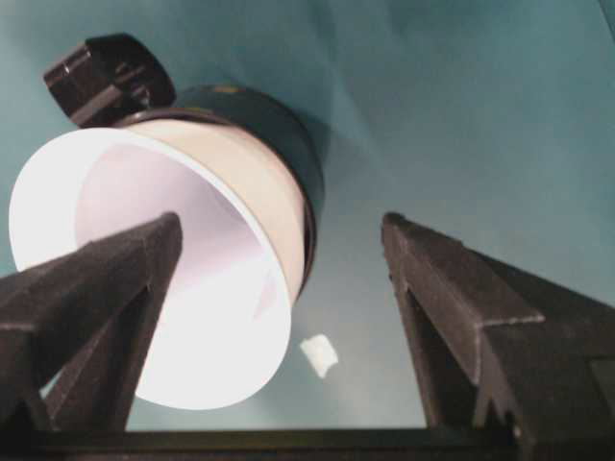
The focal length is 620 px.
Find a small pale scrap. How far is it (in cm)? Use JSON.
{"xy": [317, 348], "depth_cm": 26.7}
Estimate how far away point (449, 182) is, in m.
0.236
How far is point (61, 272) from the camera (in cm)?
10.1
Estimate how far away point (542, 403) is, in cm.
6.9
